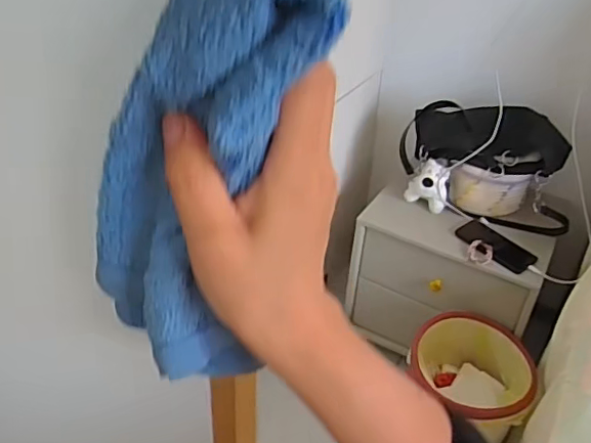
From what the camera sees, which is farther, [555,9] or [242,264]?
[555,9]

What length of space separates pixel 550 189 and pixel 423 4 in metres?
0.498

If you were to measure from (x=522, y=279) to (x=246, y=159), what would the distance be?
102.9cm

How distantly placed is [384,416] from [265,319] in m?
0.075

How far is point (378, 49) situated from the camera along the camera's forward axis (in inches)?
53.32

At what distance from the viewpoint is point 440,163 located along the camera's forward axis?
4.026 ft

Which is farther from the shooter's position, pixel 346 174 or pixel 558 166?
pixel 346 174

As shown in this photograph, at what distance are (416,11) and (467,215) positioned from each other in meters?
0.468

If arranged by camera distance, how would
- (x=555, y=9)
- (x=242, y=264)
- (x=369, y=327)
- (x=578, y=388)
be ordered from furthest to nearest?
(x=369, y=327), (x=555, y=9), (x=578, y=388), (x=242, y=264)

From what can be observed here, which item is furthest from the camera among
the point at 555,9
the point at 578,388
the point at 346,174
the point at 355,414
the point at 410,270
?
the point at 346,174

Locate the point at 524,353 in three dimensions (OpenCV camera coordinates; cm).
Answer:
(47.8, 27.6, 115.7)

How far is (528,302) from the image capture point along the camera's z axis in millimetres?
1134

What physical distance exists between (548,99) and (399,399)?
1.076 m

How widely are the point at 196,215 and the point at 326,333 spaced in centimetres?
8.1

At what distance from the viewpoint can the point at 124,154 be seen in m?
0.243

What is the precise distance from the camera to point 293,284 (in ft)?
0.800

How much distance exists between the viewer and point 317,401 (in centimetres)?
26.3

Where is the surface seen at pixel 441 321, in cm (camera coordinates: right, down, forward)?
(32.4, 22.2, 124.4)

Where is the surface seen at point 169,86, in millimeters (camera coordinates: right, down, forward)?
(-45, -49, 211)

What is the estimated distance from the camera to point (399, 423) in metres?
0.265

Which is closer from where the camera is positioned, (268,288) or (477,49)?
(268,288)

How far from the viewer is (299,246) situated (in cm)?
24.0

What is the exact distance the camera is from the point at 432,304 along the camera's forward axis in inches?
48.74
